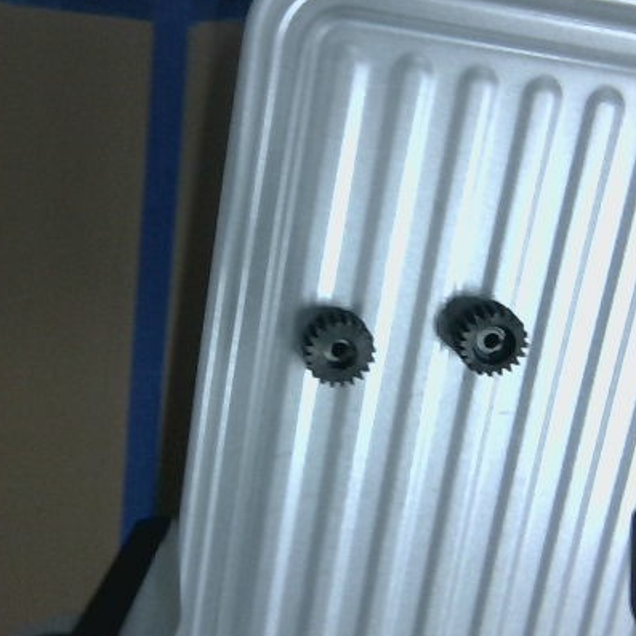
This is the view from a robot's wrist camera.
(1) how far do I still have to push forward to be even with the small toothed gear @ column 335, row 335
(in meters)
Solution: about 0.063 meters
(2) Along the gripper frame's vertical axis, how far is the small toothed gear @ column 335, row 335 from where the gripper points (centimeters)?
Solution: 2.9 centimeters up
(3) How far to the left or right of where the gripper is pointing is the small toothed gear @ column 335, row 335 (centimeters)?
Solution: 1.5 centimeters left
